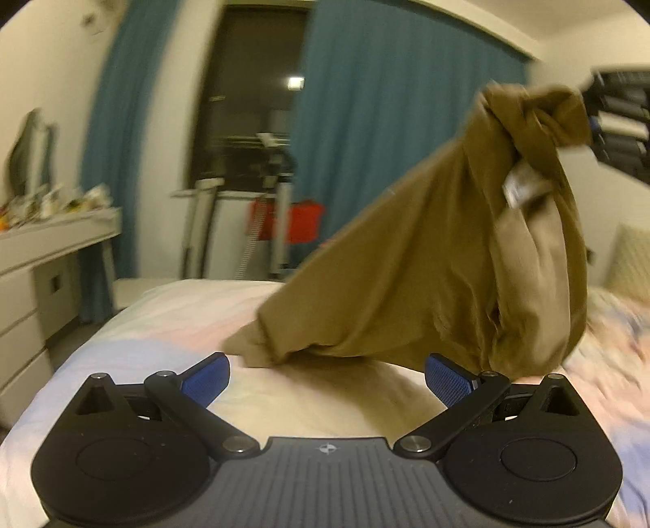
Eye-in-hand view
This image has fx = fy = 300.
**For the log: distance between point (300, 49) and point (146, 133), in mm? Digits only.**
1283

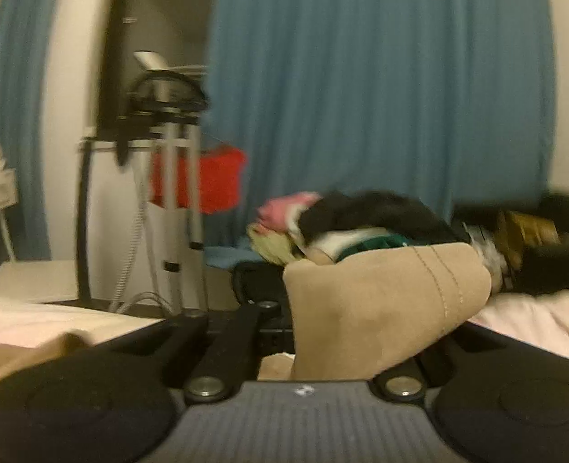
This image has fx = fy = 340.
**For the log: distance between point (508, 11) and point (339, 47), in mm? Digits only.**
996

